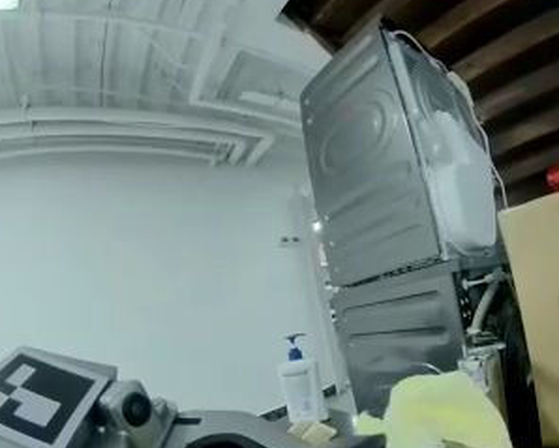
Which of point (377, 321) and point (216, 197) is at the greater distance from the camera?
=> It's point (216, 197).
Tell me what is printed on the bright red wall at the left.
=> Nothing; that wall is white and plain.
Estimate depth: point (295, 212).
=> I'd estimate 9.2 feet.
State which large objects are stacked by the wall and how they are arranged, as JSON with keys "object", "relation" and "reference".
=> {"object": "upper grey metal appliance", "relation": "on", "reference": "lower grey metal appliance"}
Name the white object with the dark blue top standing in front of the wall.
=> A pump bottle
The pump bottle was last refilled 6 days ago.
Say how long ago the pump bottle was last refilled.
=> 6 days ago
